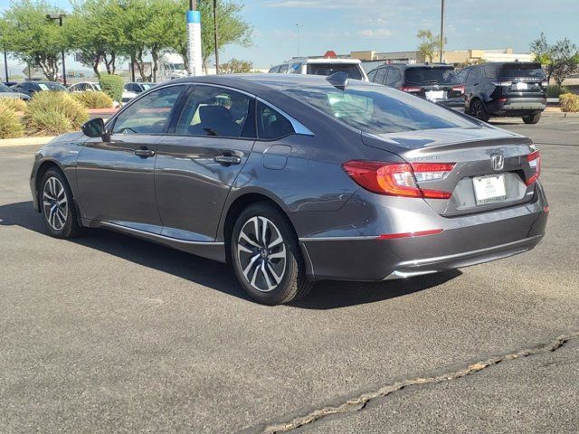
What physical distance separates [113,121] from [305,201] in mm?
2646

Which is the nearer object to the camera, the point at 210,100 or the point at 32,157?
the point at 210,100

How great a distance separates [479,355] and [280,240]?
1.50 m

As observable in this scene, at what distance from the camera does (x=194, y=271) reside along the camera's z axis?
597 centimetres

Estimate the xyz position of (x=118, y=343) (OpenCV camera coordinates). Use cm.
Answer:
(-103, 76, 434)

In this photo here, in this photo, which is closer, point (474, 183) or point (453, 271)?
point (474, 183)

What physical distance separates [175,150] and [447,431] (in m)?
3.22

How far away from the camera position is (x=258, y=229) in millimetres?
4977

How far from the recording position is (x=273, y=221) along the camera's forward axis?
4.84 metres

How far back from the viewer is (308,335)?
4422 mm

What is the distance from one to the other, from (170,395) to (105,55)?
210 ft

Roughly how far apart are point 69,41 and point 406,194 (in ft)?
199

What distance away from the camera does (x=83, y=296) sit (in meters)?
5.29

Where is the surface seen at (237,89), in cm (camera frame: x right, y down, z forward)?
(-39, -96, 543)

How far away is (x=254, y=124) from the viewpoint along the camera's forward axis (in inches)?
203

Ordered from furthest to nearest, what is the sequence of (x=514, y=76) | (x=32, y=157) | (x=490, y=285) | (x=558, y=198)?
(x=514, y=76)
(x=32, y=157)
(x=558, y=198)
(x=490, y=285)

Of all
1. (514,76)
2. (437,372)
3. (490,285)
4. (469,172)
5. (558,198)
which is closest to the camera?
(437,372)

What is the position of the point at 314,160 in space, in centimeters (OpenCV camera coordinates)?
(16, -36, 462)

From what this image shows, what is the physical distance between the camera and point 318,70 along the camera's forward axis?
17062mm

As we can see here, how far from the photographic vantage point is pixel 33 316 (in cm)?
485

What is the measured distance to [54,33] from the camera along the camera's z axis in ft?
198

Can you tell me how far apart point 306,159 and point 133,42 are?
51459 mm

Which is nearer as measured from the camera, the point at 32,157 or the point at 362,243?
the point at 362,243
